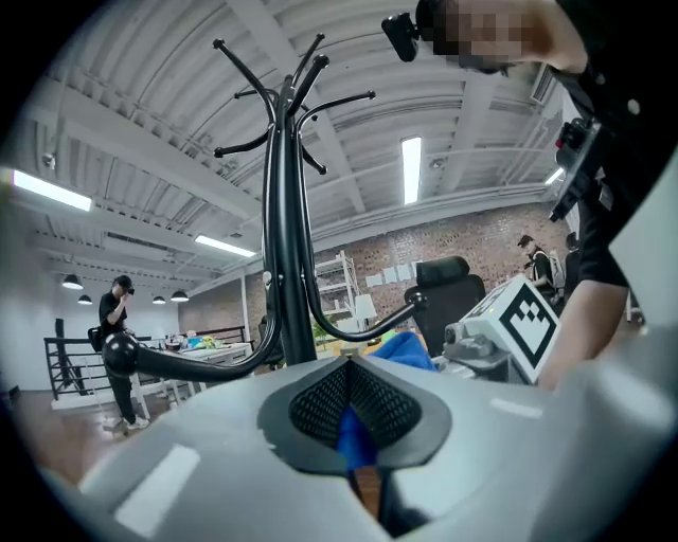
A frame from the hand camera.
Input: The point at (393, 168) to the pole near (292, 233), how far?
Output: 2.78 meters
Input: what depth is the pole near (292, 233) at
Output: 0.15 meters
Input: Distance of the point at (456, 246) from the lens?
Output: 2.76 meters
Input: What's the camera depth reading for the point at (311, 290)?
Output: 0.15 meters
